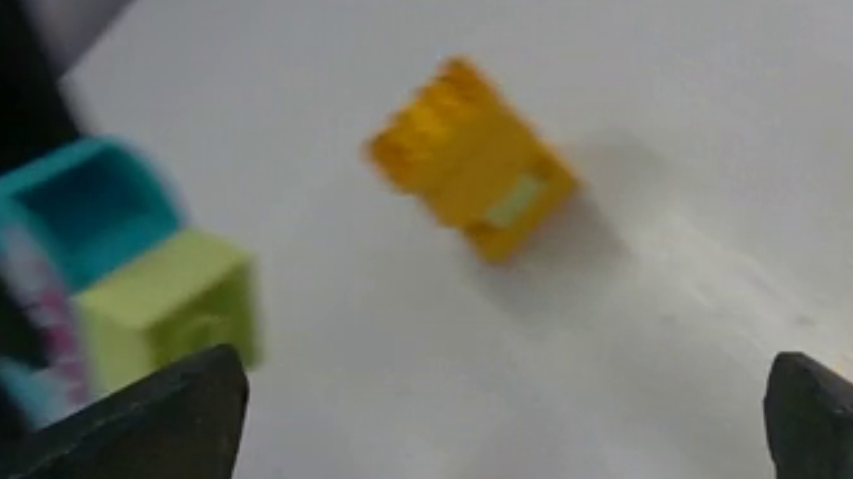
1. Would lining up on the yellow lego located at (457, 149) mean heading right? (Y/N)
N
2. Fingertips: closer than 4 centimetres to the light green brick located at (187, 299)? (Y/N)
N
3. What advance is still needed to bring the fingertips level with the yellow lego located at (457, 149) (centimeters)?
23.4
